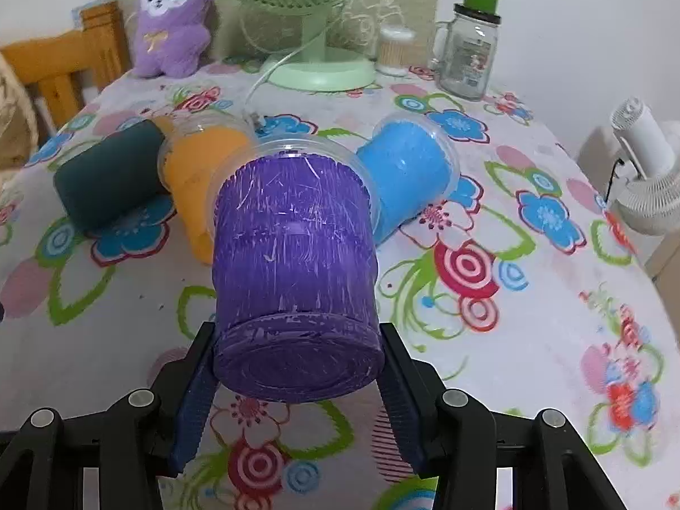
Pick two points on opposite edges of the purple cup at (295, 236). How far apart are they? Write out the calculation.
True size ≈ 9.8 cm
Opposite edges: (293, 136), (300, 403)
Apparent size = sqrt((300 - 293)^2 + (403 - 136)^2) = 267 px
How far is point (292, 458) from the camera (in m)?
0.144
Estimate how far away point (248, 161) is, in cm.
12.6
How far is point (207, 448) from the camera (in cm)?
14.6
